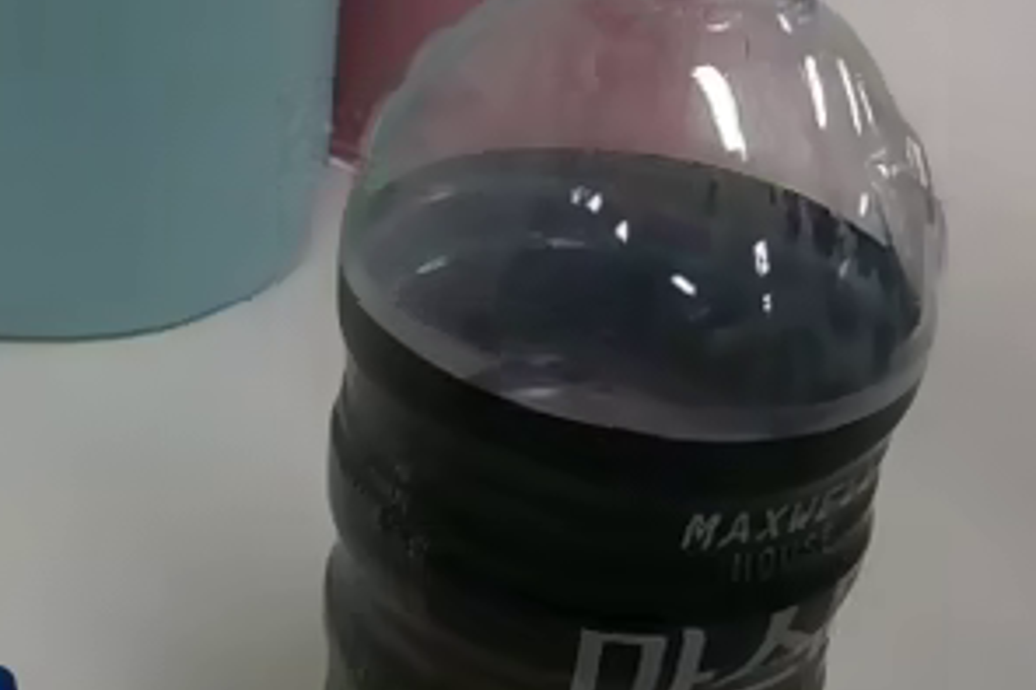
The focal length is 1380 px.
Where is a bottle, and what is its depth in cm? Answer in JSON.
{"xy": [635, 320], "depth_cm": 13.3}
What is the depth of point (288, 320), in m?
0.371
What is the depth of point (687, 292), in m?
0.133
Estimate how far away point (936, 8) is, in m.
0.683
